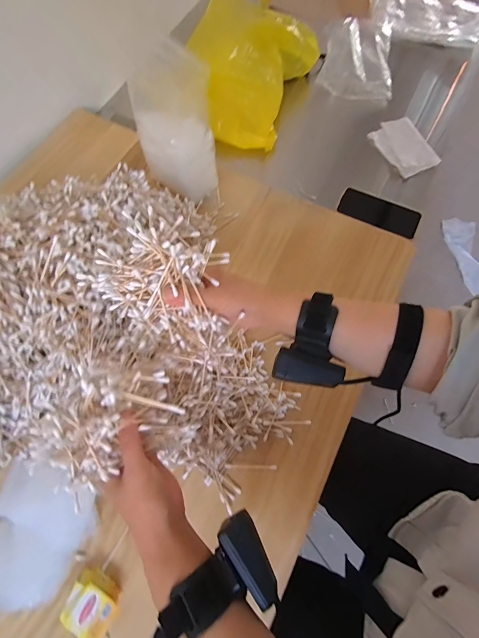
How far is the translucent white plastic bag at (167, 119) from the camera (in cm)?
50.5
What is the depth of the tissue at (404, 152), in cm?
69.1
